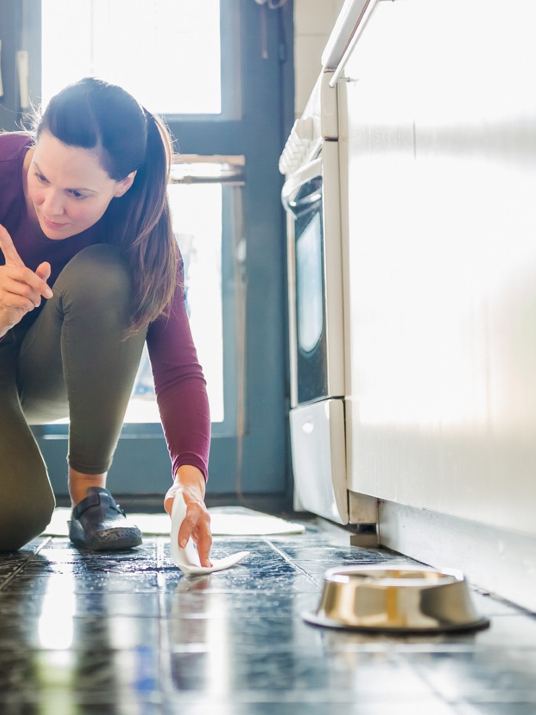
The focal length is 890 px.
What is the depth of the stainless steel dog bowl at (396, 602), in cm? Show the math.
Edges: (302, 615), (489, 620)
Real size ≈ 21.2 cm
Size in pixels = √((489 − 302)² + (620 − 615)²) = 187 px
Distance from the camera = focal length × real size / size in pixels = 890 × 21.2 / 187 = 100.9 cm
